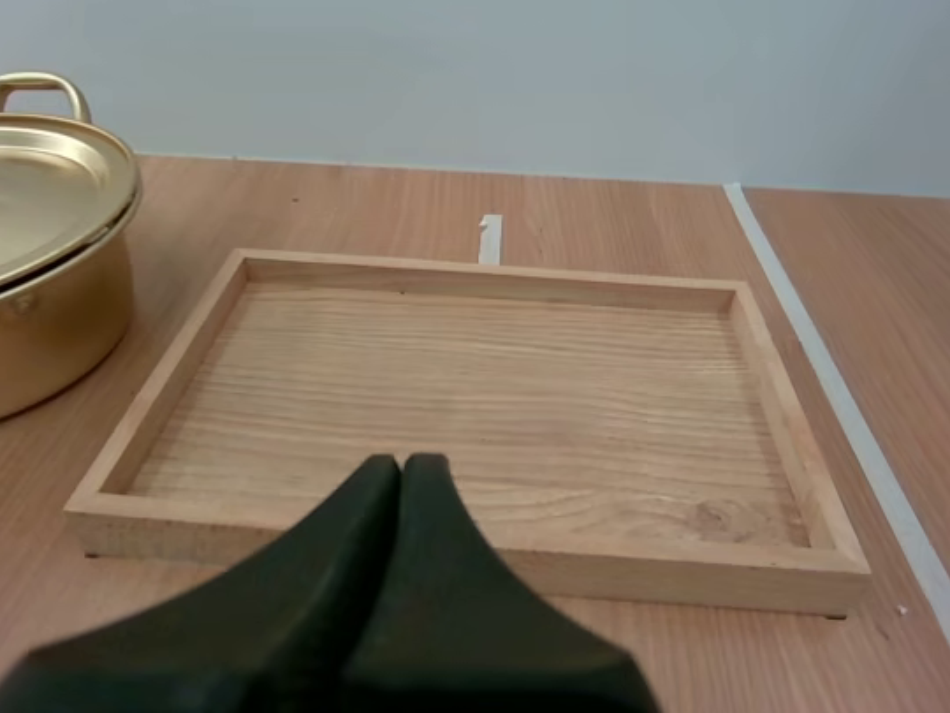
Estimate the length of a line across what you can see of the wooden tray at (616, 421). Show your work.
Physical size ≈ 25.9 cm
Edge pixels: (133, 400), (817, 451)
Size in the image = √((817 - 133)² + (451 - 400)²) = 686 px
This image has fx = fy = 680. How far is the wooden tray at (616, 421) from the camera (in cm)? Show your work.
Distance from the camera = focal length × physical size / size in the image = 680 × 25.9 / 686 = 25.7 cm
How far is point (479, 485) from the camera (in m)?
0.253
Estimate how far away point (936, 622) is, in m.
0.223
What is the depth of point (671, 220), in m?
0.429
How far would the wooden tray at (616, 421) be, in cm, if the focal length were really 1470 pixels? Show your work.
Distance from the camera = focal length × physical size / size in the image = 1470 × 25.9 / 686 = 55.5 cm
